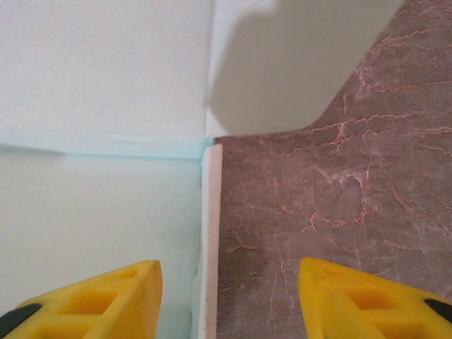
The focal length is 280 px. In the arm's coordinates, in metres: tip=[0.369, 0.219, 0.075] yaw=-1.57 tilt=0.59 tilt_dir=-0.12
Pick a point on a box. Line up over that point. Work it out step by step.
Box: at (101, 150)
Spot straight below the gripper: (220, 245)
Gap right in the image ≈ -0.065 m
Gap up in the image ≈ 0.051 m
Image right, in the arm's axes = (cos(yaw), sin(yaw)) = (cos(-1.57), sin(-1.57)) = (0.001, -1.000)
Image up, in the arm's axes = (-sin(yaw), cos(yaw)) = (1.000, 0.001)
Move = gap right × image right + gap up × image up = -0.065 × (0.001, -1.000) + 0.051 × (1.000, 0.001) = (0.051, 0.065) m
Goal = tip + move = (0.369, 0.219) + (0.051, 0.065) = (0.420, 0.284) m
Distance to move = √(0.051² + 0.065²) = 0.083 m
Already lined up (within 0.02 m)? 0.083 ≥ 0.02, so no
